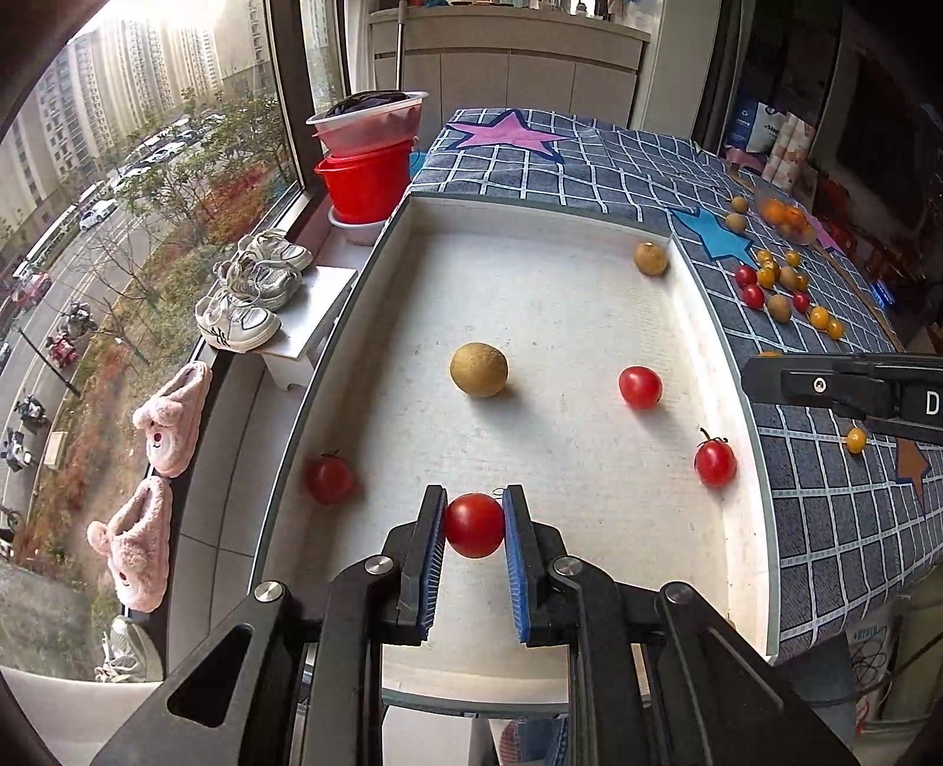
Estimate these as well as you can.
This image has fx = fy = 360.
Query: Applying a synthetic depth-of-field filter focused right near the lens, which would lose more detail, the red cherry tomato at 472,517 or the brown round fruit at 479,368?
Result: the brown round fruit
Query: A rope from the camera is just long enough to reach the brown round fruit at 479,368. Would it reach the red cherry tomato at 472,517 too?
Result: yes
